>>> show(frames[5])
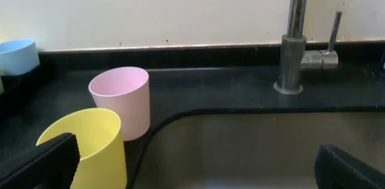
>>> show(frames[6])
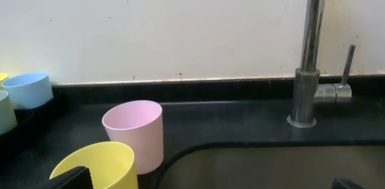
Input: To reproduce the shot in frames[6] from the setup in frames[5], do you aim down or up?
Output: up
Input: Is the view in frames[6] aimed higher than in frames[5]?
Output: yes
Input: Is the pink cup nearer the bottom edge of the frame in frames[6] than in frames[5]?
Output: yes
